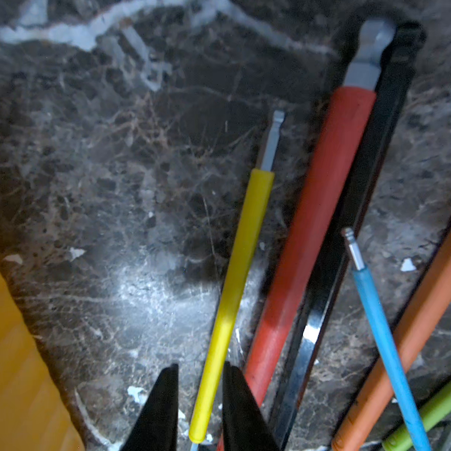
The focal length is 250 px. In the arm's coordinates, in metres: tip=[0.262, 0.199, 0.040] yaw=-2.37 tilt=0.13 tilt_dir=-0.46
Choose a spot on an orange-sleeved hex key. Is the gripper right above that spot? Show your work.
Orange-sleeved hex key: pixel (448, 273)
Where the gripper would land: (201, 317)
Error right in the image: about 0.103 m
Error up in the image: about 0.028 m
Image right, in the arm's axes = (cos(yaw), sin(yaw)) = (cos(-2.37), sin(-2.37)) = (-0.717, -0.697)
Image up, in the arm's axes = (-sin(yaw), cos(yaw)) = (0.697, -0.717)
Move = error right * image right + error up * image up = 0.103 * (-0.717, -0.697) + 0.028 * (0.697, -0.717) = (-0.054, -0.092) m
New position = tip + move = (0.262, 0.199) + (-0.054, -0.092) = (0.208, 0.107) m
Distance to move = sqrt((-0.054)^2 + (-0.092)^2) = 0.107 m
Lined up (within 0.02 m)? 0.107 >= 0.02, so no
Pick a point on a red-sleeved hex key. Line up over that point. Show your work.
Red-sleeved hex key: pixel (308, 233)
Where the gripper would land: (201, 317)
Error right in the image: about 0.043 m
Error up in the image: about 0.044 m
Image right, in the arm's axes = (cos(yaw), sin(yaw)) = (cos(-2.37), sin(-2.37)) = (-0.717, -0.697)
Image up, in the arm's axes = (-sin(yaw), cos(yaw)) = (0.697, -0.717)
Move = error right * image right + error up * image up = 0.043 * (-0.717, -0.697) + 0.044 * (0.697, -0.717) = (0.000, -0.062) m
New position = tip + move = (0.262, 0.199) + (0.000, -0.062) = (0.262, 0.137) m
Distance to move = sqrt(0.000^2 + (-0.062)^2) = 0.062 m
Lined up before the move (within 0.02 m)? 0.062 >= 0.02, so no
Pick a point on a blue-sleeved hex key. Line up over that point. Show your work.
Blue-sleeved hex key: pixel (382, 324)
Where the gripper would land: (201, 317)
Error right in the image: about 0.077 m
Error up in the image: about 0.009 m, after correcting for the viewing angle (in raw pixels, the point is below the landing spot)
Image right, in the arm's axes = (cos(yaw), sin(yaw)) = (cos(-2.37), sin(-2.37)) = (-0.717, -0.697)
Image up, in the arm's axes = (-sin(yaw), cos(yaw)) = (0.697, -0.717)
Move = error right * image right + error up * image up = 0.077 * (-0.717, -0.697) + 0.009 * (0.697, -0.717) = (-0.049, -0.060) m
New position = tip + move = (0.262, 0.199) + (-0.049, -0.060) = (0.213, 0.139) m
Distance to move = sqrt((-0.049)^2 + (-0.060)^2) = 0.077 m
Lined up before the move (within 0.02 m)? 0.077 >= 0.02, so no
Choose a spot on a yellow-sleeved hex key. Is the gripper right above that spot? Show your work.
Yellow-sleeved hex key: pixel (235, 280)
Where the gripper would land: (201, 317)
Error right in the image: about 0.015 m
Error up in the image: about 0.024 m
Image right, in the arm's axes = (cos(yaw), sin(yaw)) = (cos(-2.37), sin(-2.37)) = (-0.717, -0.697)
Image up, in the arm's axes = (-sin(yaw), cos(yaw)) = (0.697, -0.717)
Move = error right * image right + error up * image up = 0.015 * (-0.717, -0.697) + 0.024 * (0.697, -0.717) = (0.006, -0.028) m
New position = tip + move = (0.262, 0.199) + (0.006, -0.028) = (0.268, 0.171) m
Distance to move = sqrt(0.006^2 + (-0.028)^2) = 0.029 m
Lined up (within 0.02 m)? 0.029 >= 0.02, so no
